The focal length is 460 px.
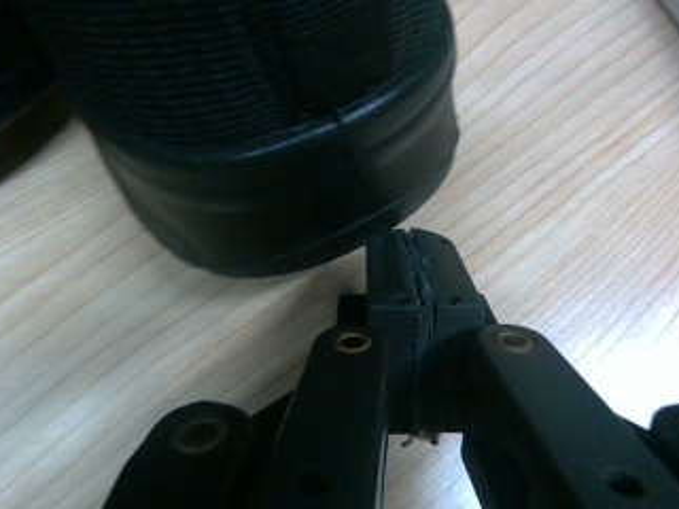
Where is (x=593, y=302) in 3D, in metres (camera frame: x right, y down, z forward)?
(0.069, 0.013, 0.121)

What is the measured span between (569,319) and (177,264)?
10.5 cm

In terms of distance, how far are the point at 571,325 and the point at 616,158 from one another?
57mm

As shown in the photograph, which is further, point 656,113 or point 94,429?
point 656,113

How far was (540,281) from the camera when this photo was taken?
123 mm

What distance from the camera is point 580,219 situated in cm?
12.9

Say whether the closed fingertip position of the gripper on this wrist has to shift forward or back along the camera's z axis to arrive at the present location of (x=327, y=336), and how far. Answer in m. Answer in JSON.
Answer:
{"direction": "back", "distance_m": 0.038}

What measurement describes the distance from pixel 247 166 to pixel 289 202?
0.013 meters

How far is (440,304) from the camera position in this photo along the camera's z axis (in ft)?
0.248

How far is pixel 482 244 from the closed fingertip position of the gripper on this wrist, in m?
0.030

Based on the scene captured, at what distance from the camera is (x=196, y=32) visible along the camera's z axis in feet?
0.220

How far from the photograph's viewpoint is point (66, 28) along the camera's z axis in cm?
7.1

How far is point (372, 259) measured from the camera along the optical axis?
90 mm

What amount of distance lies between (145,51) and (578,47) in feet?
0.473

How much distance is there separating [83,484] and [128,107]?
0.279 ft

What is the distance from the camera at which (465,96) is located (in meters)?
0.144

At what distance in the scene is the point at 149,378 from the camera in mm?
114

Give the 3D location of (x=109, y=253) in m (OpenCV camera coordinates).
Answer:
(-0.061, 0.000, 0.126)

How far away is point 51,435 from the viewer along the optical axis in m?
0.110

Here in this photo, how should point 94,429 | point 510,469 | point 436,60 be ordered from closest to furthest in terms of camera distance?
point 510,469 < point 436,60 < point 94,429

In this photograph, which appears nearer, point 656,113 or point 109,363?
point 109,363

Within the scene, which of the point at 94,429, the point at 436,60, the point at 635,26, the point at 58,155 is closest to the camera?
the point at 436,60

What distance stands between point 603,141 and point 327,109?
0.342 ft

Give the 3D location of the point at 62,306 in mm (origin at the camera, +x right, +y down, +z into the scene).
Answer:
(-70, 13, 121)

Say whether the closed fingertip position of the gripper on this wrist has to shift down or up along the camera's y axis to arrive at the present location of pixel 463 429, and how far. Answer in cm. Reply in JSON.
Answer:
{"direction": "down", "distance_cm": 2.4}

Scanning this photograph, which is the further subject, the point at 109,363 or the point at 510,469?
the point at 109,363

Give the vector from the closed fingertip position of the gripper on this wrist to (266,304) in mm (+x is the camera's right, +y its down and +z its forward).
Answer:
(-34, 5, 8)
